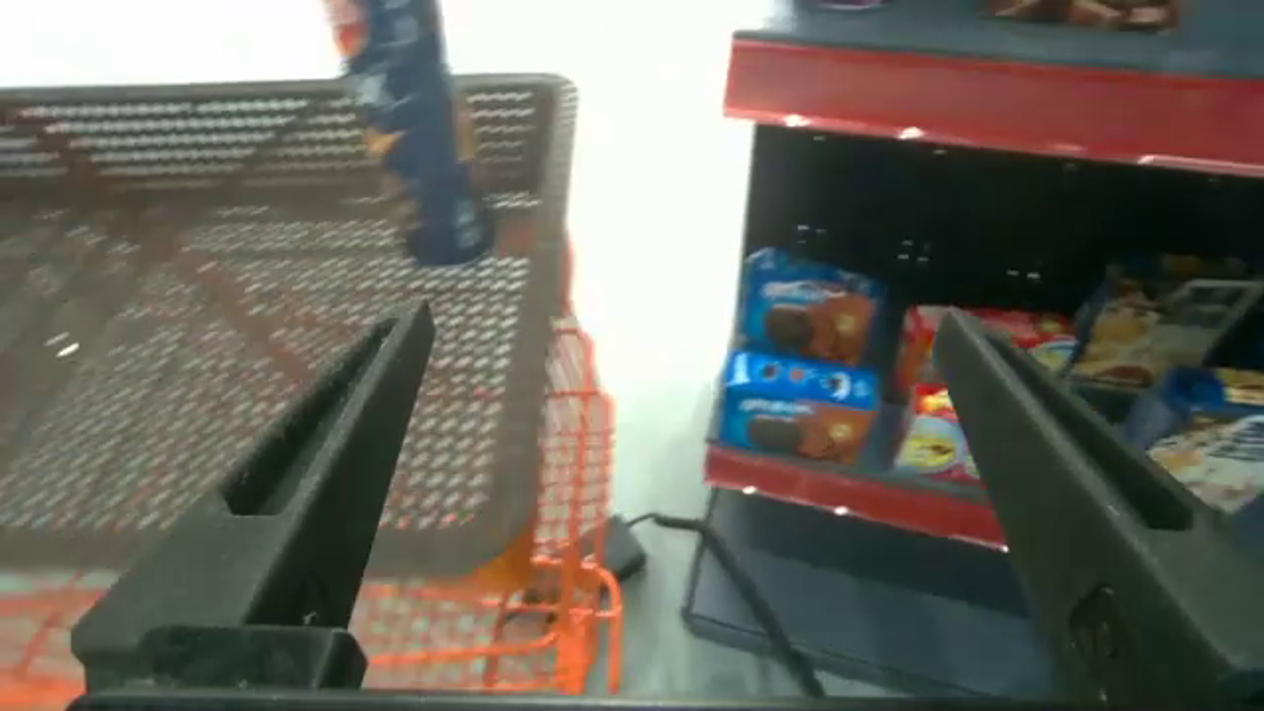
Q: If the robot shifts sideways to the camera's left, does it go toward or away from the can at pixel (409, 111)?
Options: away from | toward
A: toward
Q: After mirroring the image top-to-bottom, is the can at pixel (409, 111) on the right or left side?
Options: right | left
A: left
